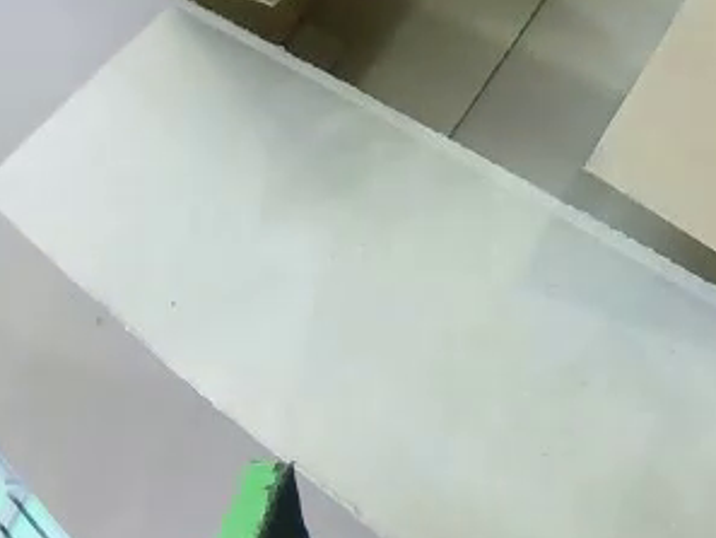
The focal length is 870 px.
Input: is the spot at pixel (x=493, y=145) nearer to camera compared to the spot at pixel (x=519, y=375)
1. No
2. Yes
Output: 1.
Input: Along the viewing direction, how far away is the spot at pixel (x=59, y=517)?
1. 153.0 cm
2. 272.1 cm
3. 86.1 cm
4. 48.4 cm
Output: 4.
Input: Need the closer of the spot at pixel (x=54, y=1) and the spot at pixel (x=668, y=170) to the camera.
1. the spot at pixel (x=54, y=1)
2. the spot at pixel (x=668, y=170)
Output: 2.
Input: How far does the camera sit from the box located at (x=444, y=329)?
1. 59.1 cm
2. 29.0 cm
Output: 2.
